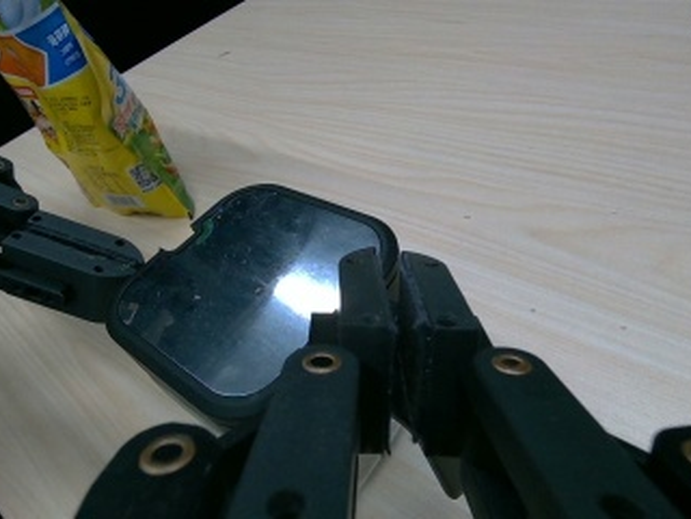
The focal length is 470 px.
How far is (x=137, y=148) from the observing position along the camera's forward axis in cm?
28.0

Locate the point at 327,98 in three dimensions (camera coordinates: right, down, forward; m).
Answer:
(-0.015, -0.135, 0.392)

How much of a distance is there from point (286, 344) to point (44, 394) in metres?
0.201

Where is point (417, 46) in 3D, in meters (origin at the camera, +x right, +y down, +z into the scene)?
(0.066, -0.194, 0.425)

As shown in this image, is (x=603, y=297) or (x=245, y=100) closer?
(x=603, y=297)

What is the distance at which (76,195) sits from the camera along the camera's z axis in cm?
36.9

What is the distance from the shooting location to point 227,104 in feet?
1.387

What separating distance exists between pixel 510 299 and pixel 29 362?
0.839 feet

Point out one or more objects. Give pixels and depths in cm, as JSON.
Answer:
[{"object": "lid", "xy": [236, 301], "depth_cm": 12.0}]

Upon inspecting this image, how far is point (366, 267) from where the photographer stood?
0.318 feet

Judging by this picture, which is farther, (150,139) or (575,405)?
(150,139)

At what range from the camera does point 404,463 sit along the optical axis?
17.8cm

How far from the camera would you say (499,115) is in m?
0.323

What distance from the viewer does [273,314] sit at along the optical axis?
0.113 metres

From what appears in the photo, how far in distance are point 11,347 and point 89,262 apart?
16.6 cm

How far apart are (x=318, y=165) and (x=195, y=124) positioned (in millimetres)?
151

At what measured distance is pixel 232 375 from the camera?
0.322 feet

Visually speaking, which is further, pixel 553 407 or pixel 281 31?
pixel 281 31
